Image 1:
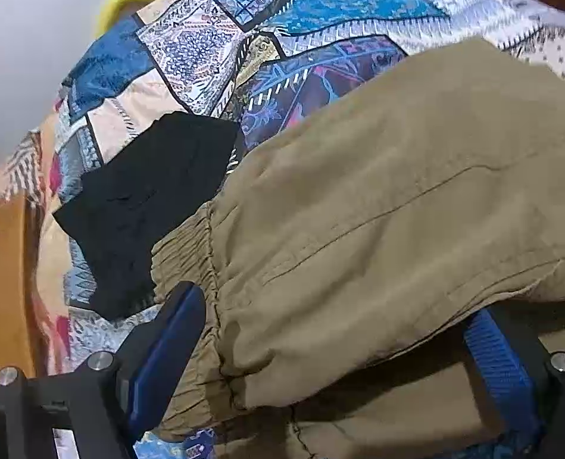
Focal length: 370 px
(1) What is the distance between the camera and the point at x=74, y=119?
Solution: Maybe 58.6 cm.
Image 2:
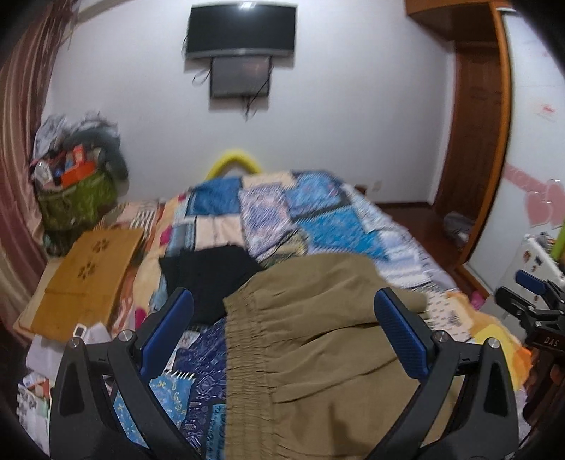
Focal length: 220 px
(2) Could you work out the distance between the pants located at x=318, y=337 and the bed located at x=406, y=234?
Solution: Straight line: 53.6 cm.
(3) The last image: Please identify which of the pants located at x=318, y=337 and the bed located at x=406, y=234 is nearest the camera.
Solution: That would be the pants.
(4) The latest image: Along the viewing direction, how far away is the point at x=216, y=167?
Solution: I'd estimate 149.0 cm.
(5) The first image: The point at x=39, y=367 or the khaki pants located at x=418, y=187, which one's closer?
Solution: I'd say the khaki pants located at x=418, y=187.
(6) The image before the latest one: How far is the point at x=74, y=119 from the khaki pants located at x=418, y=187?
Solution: Roughly 65.6 cm in a straight line.
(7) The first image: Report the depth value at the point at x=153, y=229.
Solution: The camera is 40.4 cm from the point at x=153, y=229.
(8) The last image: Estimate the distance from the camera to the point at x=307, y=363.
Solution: The depth is 25.2 cm.
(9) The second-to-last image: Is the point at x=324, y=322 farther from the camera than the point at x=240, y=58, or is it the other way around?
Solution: Probably the point at x=240, y=58.
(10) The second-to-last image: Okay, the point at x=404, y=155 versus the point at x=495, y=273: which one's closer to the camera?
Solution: It looks like the point at x=495, y=273 is nearer.
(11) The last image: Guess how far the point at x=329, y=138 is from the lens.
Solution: 157.9 cm from the camera.
